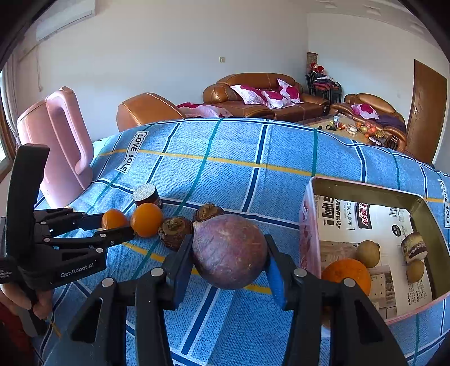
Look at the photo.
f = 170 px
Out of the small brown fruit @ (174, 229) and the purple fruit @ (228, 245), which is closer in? The purple fruit is closer to the camera.
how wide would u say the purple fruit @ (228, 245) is Approximately 4.3 centimetres.
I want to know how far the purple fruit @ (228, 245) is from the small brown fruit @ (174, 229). 8.4 centimetres or so.
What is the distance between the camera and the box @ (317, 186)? About 17.4 centimetres from the camera.
